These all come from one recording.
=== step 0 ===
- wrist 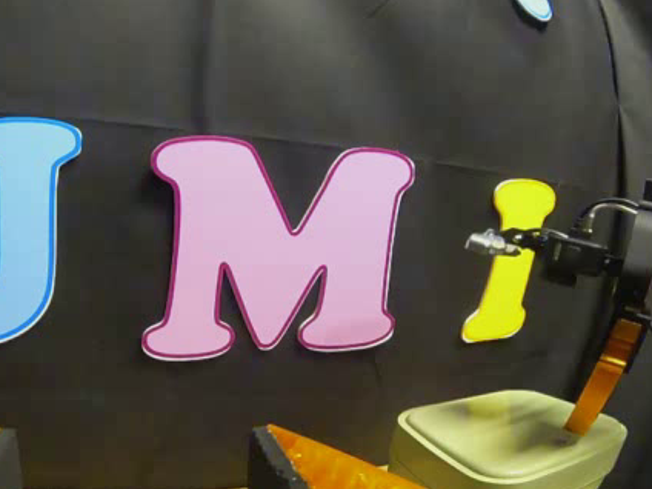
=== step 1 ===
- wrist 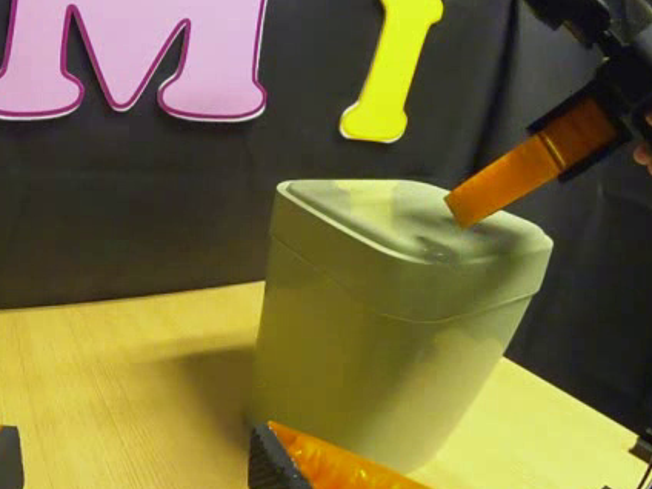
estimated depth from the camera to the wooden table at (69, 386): 47cm
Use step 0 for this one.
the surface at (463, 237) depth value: 69cm
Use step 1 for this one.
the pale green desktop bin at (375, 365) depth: 34cm
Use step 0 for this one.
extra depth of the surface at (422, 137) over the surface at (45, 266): 19cm
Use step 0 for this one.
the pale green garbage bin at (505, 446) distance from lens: 40cm
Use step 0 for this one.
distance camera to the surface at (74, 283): 48cm
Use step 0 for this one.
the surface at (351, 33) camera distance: 61cm
